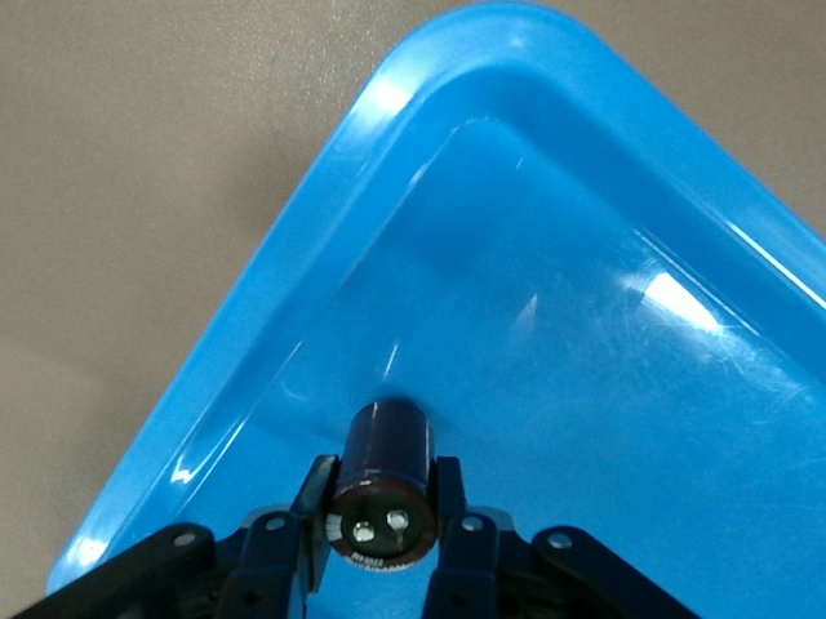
the capacitor width across	0.025 m
the capacitor depth estimate	0.127 m
the capacitor span	0.052 m
the capacitor at (383, 484) to the blue tray at (323, 271) dist	0.062 m
